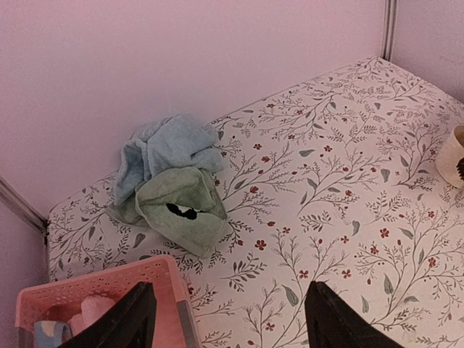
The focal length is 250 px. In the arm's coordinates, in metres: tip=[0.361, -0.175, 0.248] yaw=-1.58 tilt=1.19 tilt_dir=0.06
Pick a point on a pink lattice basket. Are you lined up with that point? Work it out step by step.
Pink lattice basket: pixel (54, 301)
Where the gripper would land if it went straight down: (262, 335)
Gap right in the image ≈ -0.334 m
Gap up in the image ≈ 0.015 m
Image right, in the arm's axes = (cos(yaw), sin(yaw)) = (cos(-1.58), sin(-1.58)) = (-0.009, -1.000)
Image up, in the arm's axes = (-sin(yaw), cos(yaw)) = (1.000, -0.009)
Move = gap right × image right + gap up × image up = -0.334 × (-0.009, -1.000) + 0.015 × (1.000, -0.009) = (0.018, 0.334) m
New position = tip + move = (0.361, -0.175) + (0.018, 0.334) = (0.379, 0.159) m
Distance to move = √(0.018² + 0.334²) = 0.334 m
Lined up (within 0.02 m)? 0.334 ≥ 0.02, so no
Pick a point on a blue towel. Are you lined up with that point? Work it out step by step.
Blue towel: pixel (171, 143)
Where the gripper would land if it went straight down: (262, 335)
Gap right in the image ≈ -0.127 m
Gap up in the image ≈ 0.282 m
Image right, in the arm's axes = (cos(yaw), sin(yaw)) = (cos(-1.58), sin(-1.58)) = (-0.009, -1.000)
Image up, in the arm's axes = (-sin(yaw), cos(yaw)) = (1.000, -0.009)
Move = gap right × image right + gap up × image up = -0.127 × (-0.009, -1.000) + 0.282 × (1.000, -0.009) = (0.283, 0.124) m
New position = tip + move = (0.361, -0.175) + (0.283, 0.124) = (0.644, -0.051) m
Distance to move = √(0.283² + 0.124²) = 0.309 m
Lined up (within 0.02 m)? 0.309 ≥ 0.02, so no
